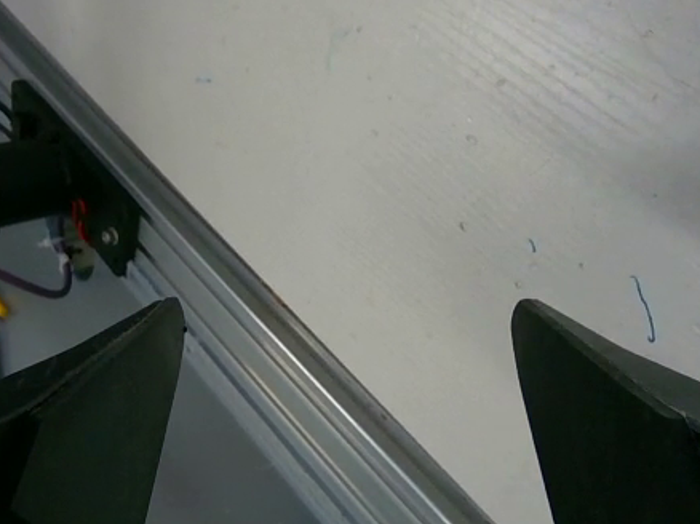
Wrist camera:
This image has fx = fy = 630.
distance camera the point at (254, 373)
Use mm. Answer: 396
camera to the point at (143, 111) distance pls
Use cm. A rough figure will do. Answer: 41
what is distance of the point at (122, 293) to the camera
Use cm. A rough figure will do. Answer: 51
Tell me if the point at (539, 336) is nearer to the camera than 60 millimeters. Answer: no
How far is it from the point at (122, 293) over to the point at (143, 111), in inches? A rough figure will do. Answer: 7
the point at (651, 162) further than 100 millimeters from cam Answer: yes
